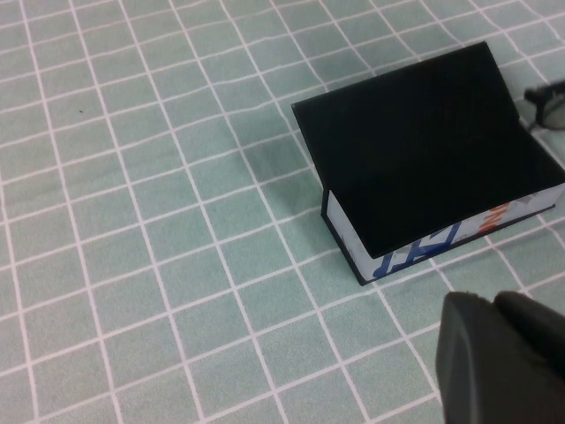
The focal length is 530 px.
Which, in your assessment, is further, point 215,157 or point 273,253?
point 215,157

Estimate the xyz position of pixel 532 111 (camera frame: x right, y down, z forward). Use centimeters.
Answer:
(22.0, -9.8, 46.9)

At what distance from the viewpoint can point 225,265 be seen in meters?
0.390

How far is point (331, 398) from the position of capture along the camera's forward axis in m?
0.340

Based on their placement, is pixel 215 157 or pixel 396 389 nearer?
pixel 396 389

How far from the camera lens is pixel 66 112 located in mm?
468

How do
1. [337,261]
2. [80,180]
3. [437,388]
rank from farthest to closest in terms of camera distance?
[80,180]
[337,261]
[437,388]

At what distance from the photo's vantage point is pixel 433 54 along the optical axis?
0.507 m

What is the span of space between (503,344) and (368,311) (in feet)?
0.940

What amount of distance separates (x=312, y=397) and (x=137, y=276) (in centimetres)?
15.0

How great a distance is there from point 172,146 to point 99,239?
0.331ft

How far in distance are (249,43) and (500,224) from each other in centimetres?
28.3

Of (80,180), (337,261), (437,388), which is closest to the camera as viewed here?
(437,388)

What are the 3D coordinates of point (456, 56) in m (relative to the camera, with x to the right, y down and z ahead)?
(0.136, -0.129, 0.415)

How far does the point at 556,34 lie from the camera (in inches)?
20.50

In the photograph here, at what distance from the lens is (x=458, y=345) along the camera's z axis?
0.315 feet

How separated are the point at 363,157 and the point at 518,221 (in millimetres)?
130

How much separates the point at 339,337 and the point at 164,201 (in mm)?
171

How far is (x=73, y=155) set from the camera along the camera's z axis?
44.3cm

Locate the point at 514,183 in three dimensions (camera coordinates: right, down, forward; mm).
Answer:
(167, -29, 386)

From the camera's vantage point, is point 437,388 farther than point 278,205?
No

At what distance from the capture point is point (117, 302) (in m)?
0.375

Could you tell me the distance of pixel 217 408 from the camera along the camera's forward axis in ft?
1.105
